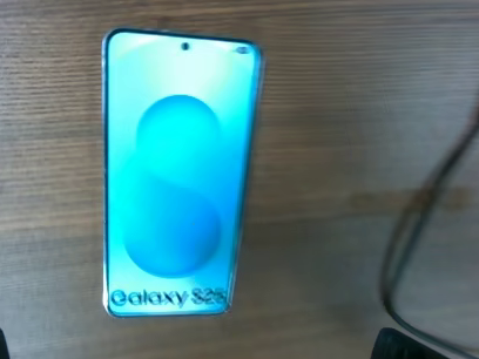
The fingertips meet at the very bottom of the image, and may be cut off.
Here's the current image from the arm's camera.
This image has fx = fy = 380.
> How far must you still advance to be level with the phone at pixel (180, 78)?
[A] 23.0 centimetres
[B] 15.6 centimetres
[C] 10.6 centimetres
[C]
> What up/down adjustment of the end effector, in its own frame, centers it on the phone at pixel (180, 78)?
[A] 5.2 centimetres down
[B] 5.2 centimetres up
[B]
